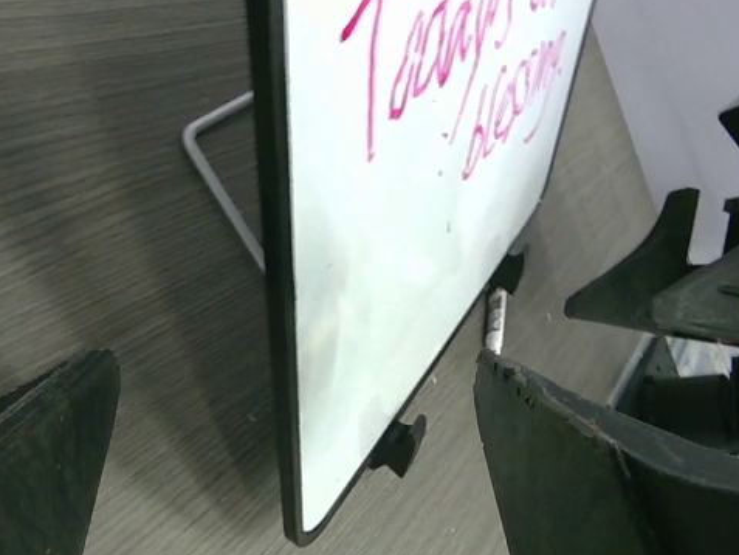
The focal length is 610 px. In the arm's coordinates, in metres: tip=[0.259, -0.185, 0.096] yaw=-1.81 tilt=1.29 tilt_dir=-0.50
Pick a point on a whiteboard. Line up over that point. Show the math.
Whiteboard: at (417, 44)
Where the gripper would land: (281, 369)
Gap right in the picture ≈ 0.009 m
Gap up in the picture ≈ 0.078 m
Picture right, in the arm's axes = (cos(yaw), sin(yaw)) = (cos(-1.81), sin(-1.81)) = (-0.237, -0.972)
Picture up, in the arm's axes = (-sin(yaw), cos(yaw)) = (0.972, -0.237)
Move = gap right × picture right + gap up × picture up = 0.009 × (-0.237, -0.972) + 0.078 × (0.972, -0.237) = (0.074, -0.027) m
Target = tip + move = (0.259, -0.185) + (0.074, -0.027) = (0.333, -0.212) m
Distance to move = √(0.074² + (-0.027)²) = 0.079 m
Lined up already (within 0.02 m)? 0.079 ≥ 0.02, so no
